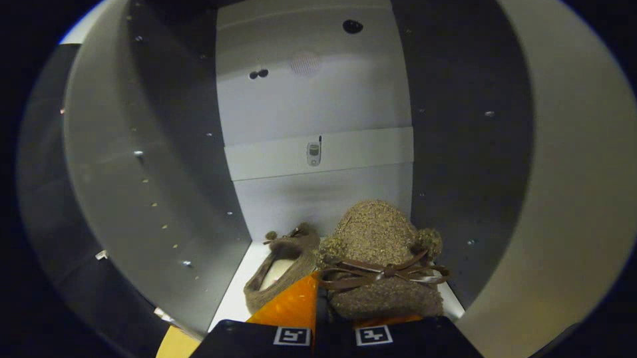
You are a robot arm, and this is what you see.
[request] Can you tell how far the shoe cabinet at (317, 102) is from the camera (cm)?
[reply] 32.9 cm
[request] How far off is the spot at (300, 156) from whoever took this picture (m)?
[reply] 0.364 m
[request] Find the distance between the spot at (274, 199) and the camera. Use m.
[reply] 0.398 m
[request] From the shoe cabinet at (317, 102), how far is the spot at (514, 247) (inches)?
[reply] 13.3 in
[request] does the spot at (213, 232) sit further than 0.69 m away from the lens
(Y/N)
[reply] N
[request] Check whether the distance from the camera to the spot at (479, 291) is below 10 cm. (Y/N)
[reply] N
